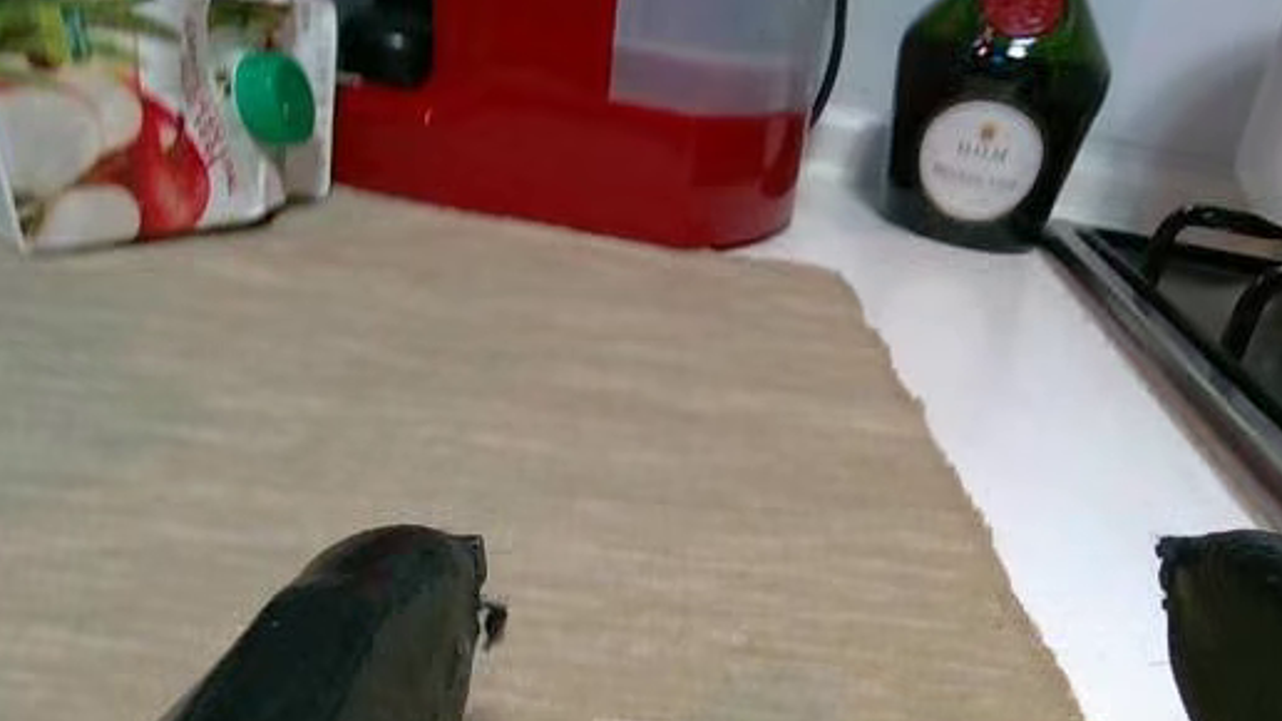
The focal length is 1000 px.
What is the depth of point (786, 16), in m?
0.378
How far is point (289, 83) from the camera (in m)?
0.325
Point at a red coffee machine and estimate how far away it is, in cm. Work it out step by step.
Pixel: (627, 58)
Opposite edges: (434, 5), (816, 71)
Size in pixels = sqrt((816 - 434)^2 + (71 - 5)^2) = 388 px
Actual size ≈ 15.3 cm
Depth = focal length * actual size / size in pixels = 1000 * 15.3 / 388 = 39.4 cm
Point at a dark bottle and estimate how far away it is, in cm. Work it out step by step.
Pixel: (1002, 83)
Opposite edges: (899, 50), (1107, 71)
Size in pixels = sqrt((1107 - 899)^2 + (71 - 50)^2) = 209 px
Actual size ≈ 9.7 cm
Depth = focal length * actual size / size in pixels = 1000 * 9.7 / 209 = 46.4 cm
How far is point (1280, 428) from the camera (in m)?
0.308
